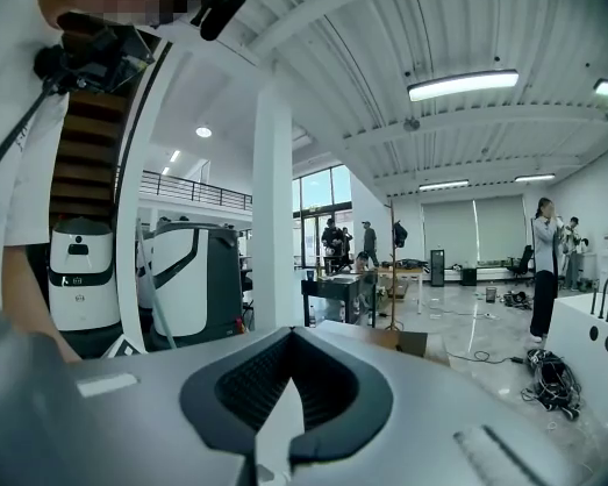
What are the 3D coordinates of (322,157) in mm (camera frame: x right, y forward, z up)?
(778, 6674, 3446)

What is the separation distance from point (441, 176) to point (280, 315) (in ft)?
13.976

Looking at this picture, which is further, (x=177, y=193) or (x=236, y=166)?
(x=236, y=166)

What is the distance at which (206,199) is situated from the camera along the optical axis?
6.830 metres

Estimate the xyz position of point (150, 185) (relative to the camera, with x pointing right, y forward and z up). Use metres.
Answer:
(-5.861, 5.175, 2.229)

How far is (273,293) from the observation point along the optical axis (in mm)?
1095

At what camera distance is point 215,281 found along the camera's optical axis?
1211mm

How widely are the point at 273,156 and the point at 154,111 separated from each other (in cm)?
82.4

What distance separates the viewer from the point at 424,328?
205.1cm

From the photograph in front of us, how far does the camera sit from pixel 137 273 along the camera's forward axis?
1461 mm

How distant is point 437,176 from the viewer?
3.224 metres

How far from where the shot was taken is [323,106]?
1.873 meters

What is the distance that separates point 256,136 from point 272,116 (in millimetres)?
210

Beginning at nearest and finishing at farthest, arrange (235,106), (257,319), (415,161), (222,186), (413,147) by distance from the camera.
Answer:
(257,319) < (413,147) < (415,161) < (235,106) < (222,186)

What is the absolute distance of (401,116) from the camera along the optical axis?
6.309 feet

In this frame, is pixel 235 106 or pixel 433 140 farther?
pixel 235 106

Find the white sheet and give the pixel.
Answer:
(277, 426)

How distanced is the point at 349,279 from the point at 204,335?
1315mm
